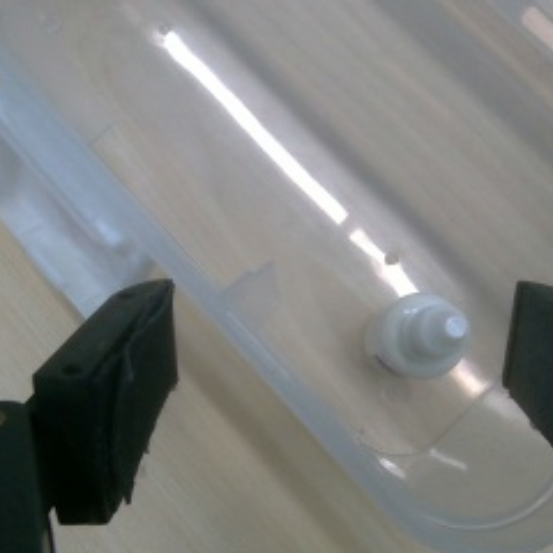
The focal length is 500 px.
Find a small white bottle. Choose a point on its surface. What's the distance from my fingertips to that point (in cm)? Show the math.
Where the fingertips would meet: at (333, 305), depth ≈ 11.2 cm
Small white bottle: at (415, 339), depth ≈ 16.2 cm
Ahead = object depth − fingertip depth = 16.2 − 11.2 = 5.0 cm
Right of the fingertips ≈ 3.0 cm
Down from the fingertips ≈ 1.4 cm
Distance = √(ahead² + right² + down²) = √(5.0² + 3.0² + 1.4²) = 6.0 cm
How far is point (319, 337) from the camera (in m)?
0.232
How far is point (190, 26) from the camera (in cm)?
25.9
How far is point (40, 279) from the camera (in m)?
0.235
